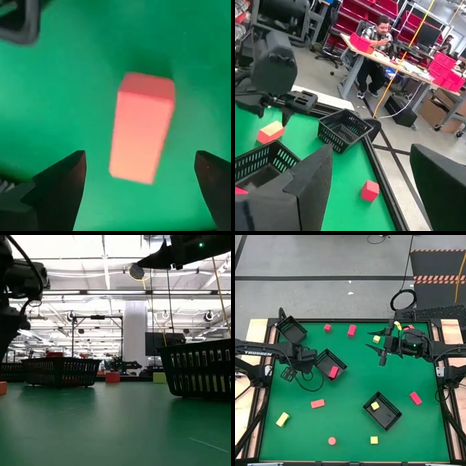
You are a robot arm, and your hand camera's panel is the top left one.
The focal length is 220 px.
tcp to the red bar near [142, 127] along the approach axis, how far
20 mm.
